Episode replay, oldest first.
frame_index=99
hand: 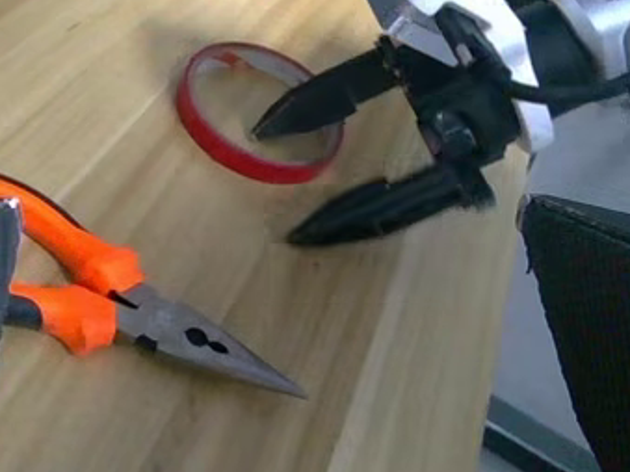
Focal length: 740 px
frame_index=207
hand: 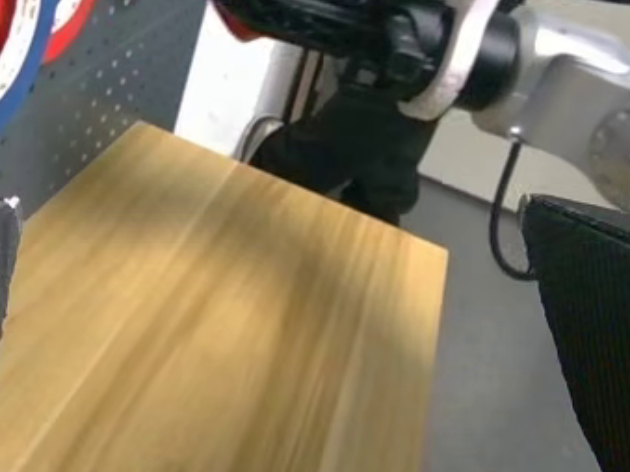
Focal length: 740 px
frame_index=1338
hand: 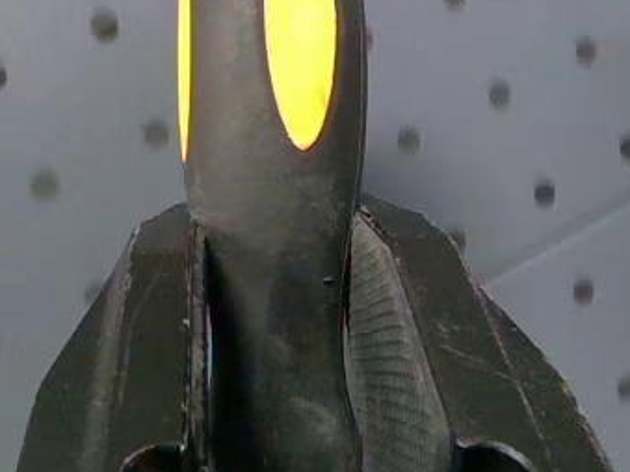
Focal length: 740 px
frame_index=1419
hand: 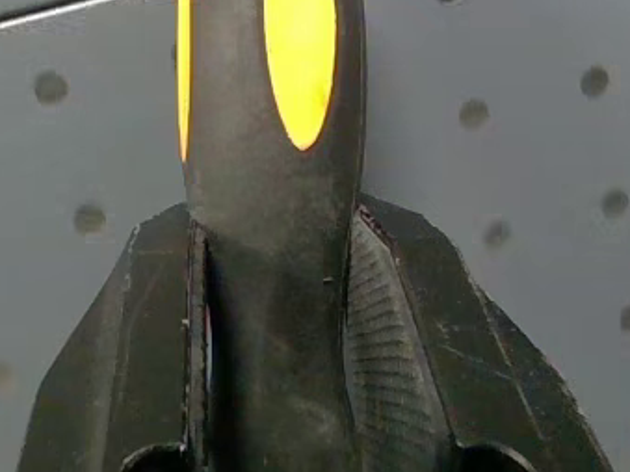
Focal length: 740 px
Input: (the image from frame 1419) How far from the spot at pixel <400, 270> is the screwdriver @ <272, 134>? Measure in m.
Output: 0.021 m
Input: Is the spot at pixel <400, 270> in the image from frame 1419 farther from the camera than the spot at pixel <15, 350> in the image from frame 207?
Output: no
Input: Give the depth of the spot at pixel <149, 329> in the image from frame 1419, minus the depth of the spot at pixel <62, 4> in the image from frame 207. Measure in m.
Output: -0.289 m
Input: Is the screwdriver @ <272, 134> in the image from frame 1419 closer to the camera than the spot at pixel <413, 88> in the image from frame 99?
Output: yes
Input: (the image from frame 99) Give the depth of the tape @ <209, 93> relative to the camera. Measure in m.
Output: 0.347 m
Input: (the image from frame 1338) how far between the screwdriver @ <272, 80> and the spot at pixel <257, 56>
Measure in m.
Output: 0.003 m
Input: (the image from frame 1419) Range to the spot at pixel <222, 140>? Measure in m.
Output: 0.084 m
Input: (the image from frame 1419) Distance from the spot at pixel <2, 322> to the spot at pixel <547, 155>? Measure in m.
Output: 0.115 m
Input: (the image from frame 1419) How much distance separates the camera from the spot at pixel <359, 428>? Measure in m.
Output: 0.088 m
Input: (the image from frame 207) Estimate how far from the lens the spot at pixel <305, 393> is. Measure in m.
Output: 0.435 m
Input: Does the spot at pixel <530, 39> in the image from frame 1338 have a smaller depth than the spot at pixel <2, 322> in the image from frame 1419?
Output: no
